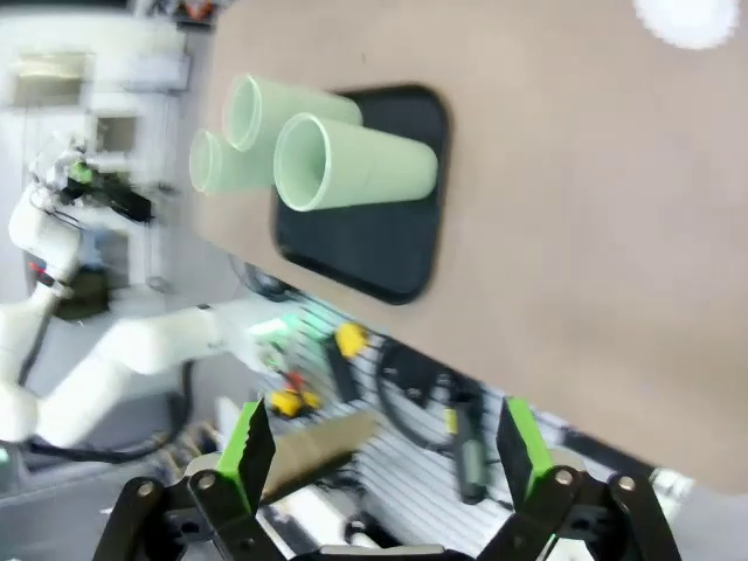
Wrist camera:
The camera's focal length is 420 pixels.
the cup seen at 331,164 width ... 2.9 inches
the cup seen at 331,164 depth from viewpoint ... 13.2 inches
